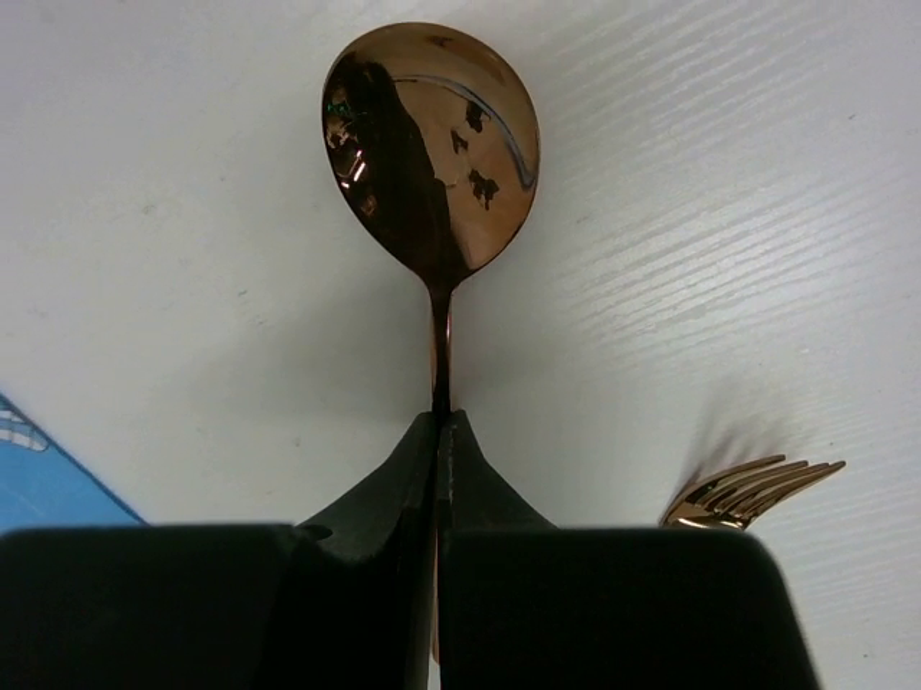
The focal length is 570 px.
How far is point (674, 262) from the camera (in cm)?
13.0
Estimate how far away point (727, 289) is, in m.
0.13
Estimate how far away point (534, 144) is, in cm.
11.0
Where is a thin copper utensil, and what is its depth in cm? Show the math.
Pixel: (429, 121)
Endpoints: (375, 238), (538, 169)
Apparent size = sqrt((538 - 375)**2 + (238 - 169)**2) = 177 px
True size ~ 3.5 cm
Depth = focal length * true size / apparent size = 570 * 3.5 / 177 = 11.3 cm
